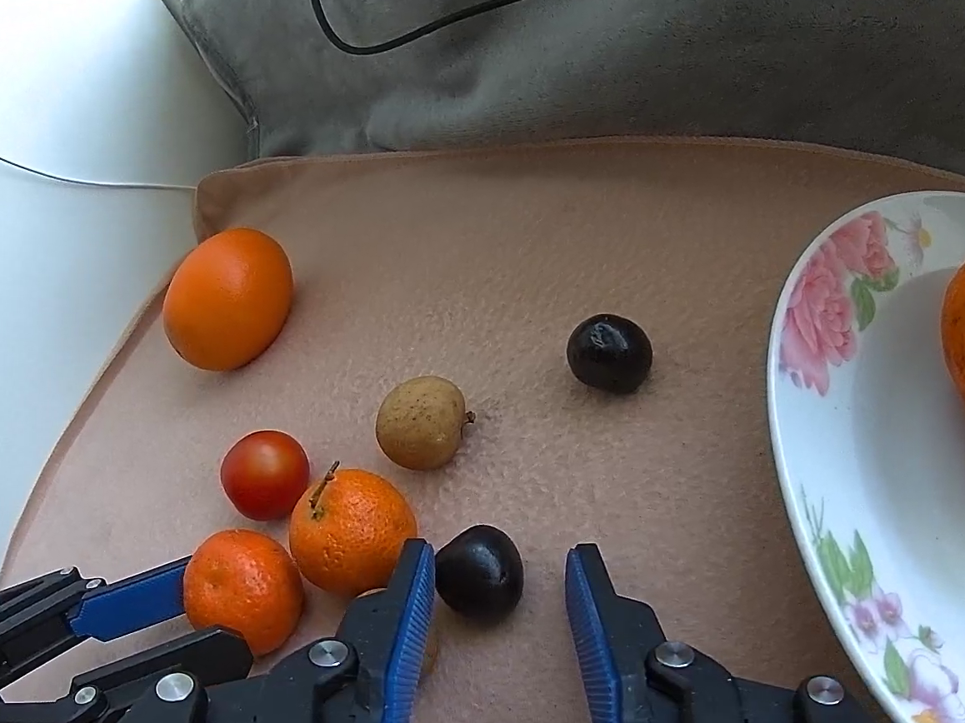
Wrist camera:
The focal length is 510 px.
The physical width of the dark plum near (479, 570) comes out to 2 cm.
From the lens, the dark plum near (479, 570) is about 12 cm away.
